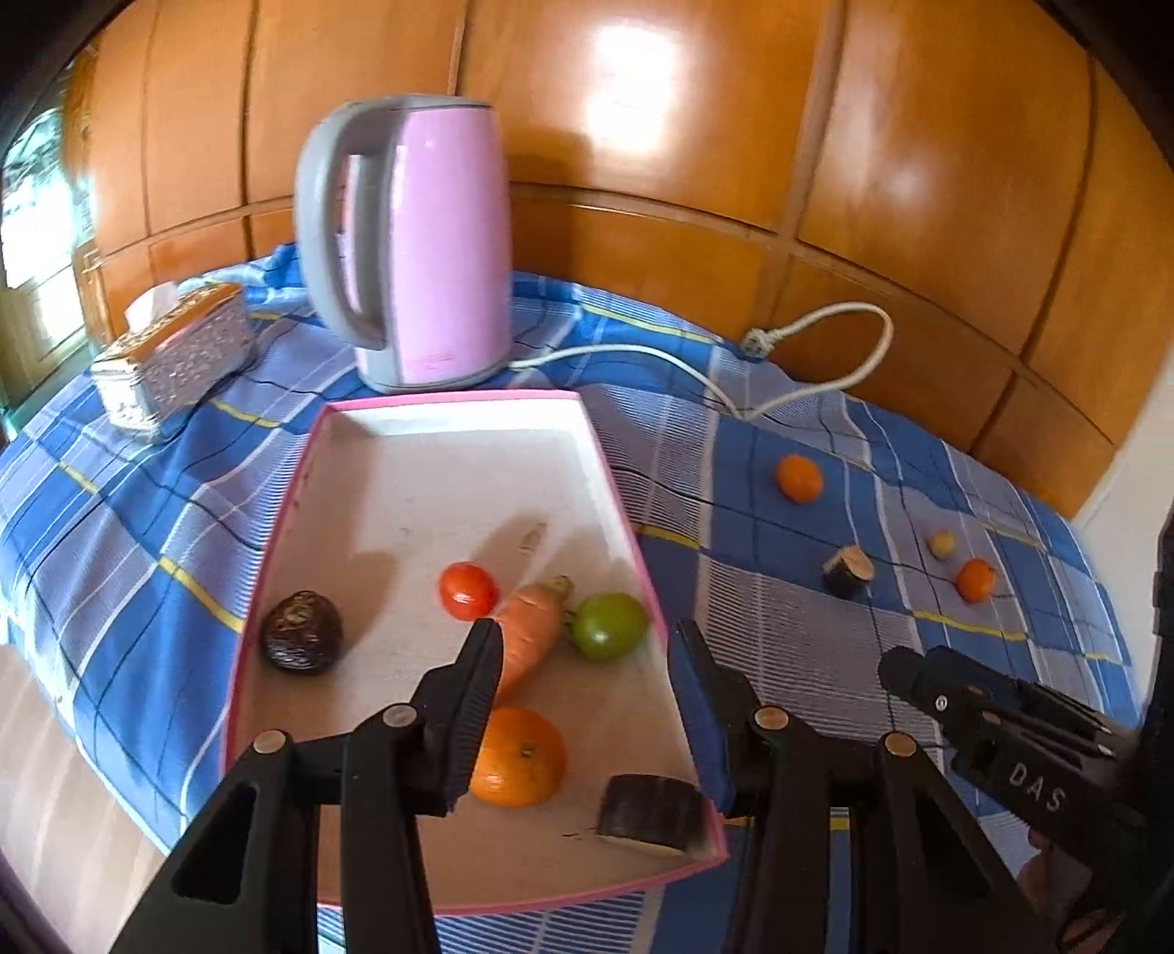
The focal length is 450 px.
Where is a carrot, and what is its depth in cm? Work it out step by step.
Location: (527, 617)
Edge pixels: (497, 613), (548, 653)
Span in the image = sqrt((548 - 497)**2 + (653 - 613)**2) = 65 px
True span ~ 2.8 cm
Depth = focal length * true span / span in the image = 450 * 2.8 / 65 = 19.4 cm
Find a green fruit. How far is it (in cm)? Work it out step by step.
Location: (609, 627)
Edge pixels: (573, 637), (646, 612)
Span in the image = sqrt((646 - 573)**2 + (637 - 612)**2) = 77 px
True span ~ 3.4 cm
Depth = focal length * true span / span in the image = 450 * 3.4 / 77 = 19.9 cm
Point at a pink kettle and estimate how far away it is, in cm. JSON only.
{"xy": [413, 286], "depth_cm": 27.7}
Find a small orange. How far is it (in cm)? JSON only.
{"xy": [519, 766], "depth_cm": 14.0}
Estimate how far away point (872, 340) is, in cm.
43.0
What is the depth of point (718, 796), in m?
0.066
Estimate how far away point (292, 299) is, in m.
0.479
